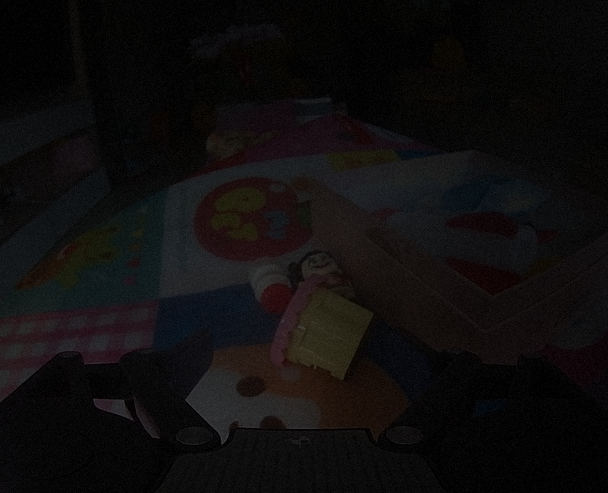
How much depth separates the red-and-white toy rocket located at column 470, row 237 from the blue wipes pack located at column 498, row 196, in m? 0.042 metres.
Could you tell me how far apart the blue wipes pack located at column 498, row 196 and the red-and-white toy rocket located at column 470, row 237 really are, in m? 0.071 metres.
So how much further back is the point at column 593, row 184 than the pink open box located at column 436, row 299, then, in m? 0.548 metres.
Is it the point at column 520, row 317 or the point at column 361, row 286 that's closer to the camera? The point at column 520, row 317.
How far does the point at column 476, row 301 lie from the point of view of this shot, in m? 0.141 metres.
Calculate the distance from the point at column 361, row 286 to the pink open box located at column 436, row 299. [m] 0.082 metres.
